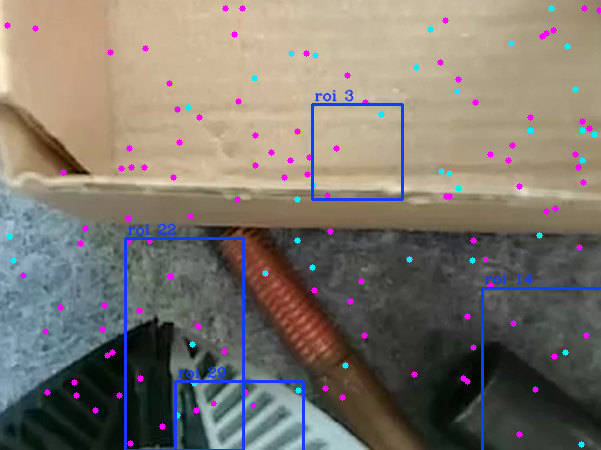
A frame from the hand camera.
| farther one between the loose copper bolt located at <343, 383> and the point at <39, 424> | The loose copper bolt located at <343, 383>. |
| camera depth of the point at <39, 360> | 5.1 inches. |
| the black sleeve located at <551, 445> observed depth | 5.1 inches. |
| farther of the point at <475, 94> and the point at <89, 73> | The point at <475, 94>. |
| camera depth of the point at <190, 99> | 5.0 inches. |
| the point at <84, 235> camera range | 5.2 inches. |
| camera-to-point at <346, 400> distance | 5.1 inches. |
